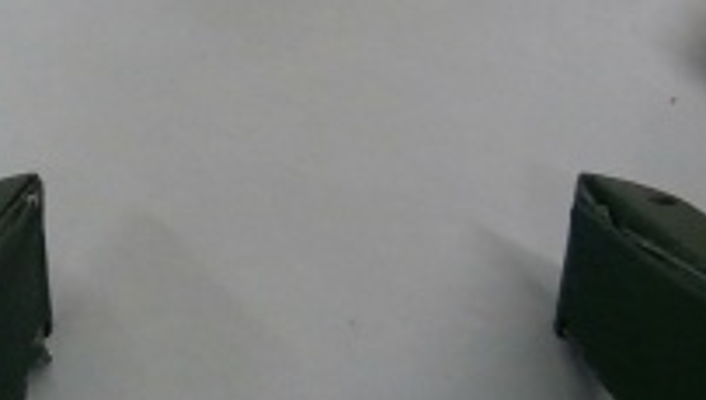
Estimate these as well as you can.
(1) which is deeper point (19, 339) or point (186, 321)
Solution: point (186, 321)
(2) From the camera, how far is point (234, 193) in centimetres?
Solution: 12 cm
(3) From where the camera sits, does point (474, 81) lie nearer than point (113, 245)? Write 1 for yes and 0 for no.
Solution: 0
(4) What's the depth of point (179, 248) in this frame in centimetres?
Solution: 11 cm
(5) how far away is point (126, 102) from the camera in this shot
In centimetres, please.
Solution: 12 cm
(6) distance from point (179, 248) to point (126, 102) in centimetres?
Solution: 3 cm
